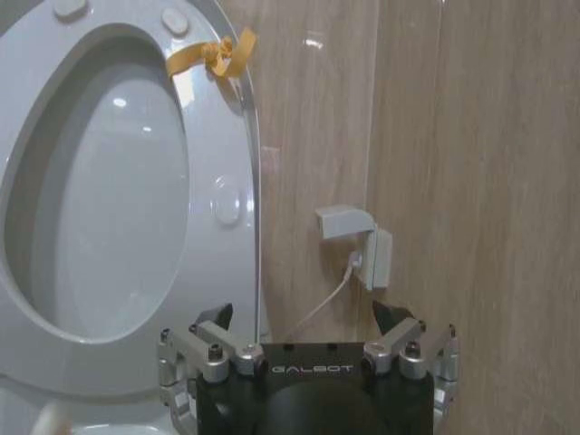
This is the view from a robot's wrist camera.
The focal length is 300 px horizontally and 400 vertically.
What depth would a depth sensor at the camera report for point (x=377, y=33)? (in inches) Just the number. 28.3
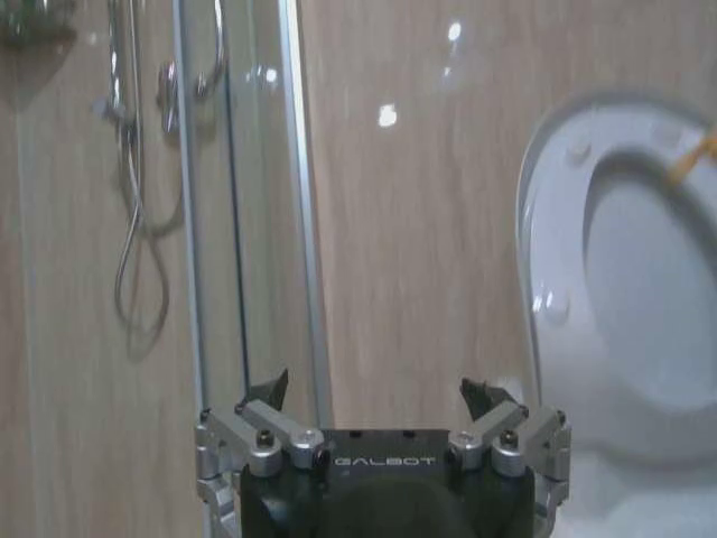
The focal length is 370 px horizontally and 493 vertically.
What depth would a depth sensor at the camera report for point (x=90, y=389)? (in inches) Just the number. 38.8
